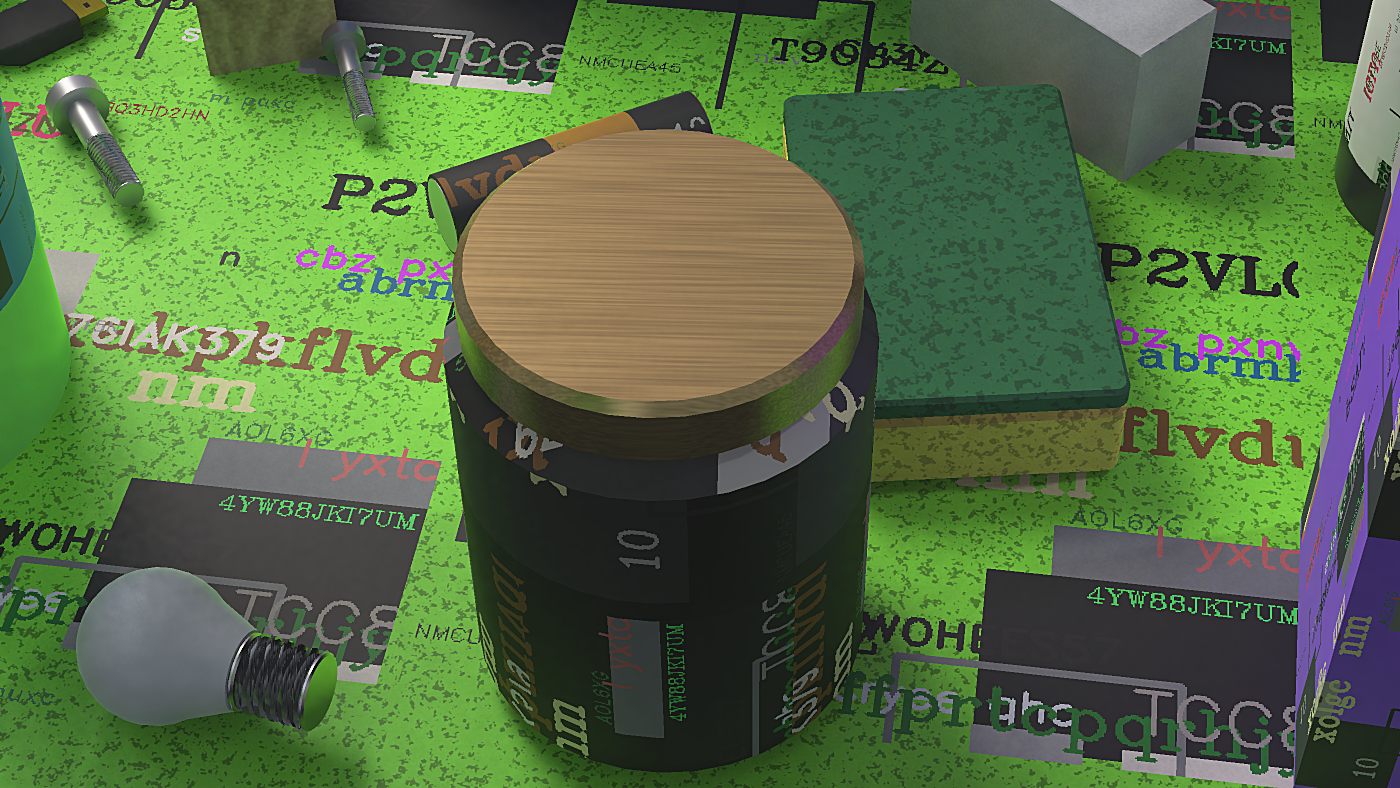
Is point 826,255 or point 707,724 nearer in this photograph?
point 826,255

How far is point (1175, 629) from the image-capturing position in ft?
1.690

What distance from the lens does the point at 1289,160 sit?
2.023ft

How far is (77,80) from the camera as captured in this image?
0.622 metres

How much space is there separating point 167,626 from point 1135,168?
0.273 m

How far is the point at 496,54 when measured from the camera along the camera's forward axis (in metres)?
0.650

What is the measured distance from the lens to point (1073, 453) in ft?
1.767

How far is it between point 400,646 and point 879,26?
0.778ft

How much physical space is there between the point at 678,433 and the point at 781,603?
2.16 inches

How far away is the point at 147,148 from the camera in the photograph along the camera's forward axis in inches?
24.65

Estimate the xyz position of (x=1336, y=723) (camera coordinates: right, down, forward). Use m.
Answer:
(0.123, 0.064, 0.468)

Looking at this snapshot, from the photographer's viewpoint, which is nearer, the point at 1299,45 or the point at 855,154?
the point at 855,154

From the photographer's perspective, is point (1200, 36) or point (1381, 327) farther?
point (1200, 36)

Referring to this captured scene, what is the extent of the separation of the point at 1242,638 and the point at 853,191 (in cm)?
13.9

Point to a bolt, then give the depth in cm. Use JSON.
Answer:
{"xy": [86, 121], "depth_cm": 61.6}

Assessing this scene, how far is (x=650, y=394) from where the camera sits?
414 millimetres

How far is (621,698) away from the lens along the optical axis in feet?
1.535

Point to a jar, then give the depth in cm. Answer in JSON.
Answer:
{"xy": [664, 445], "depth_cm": 41.8}

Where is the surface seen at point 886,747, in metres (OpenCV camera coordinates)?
(0.038, 0.072, 0.495)
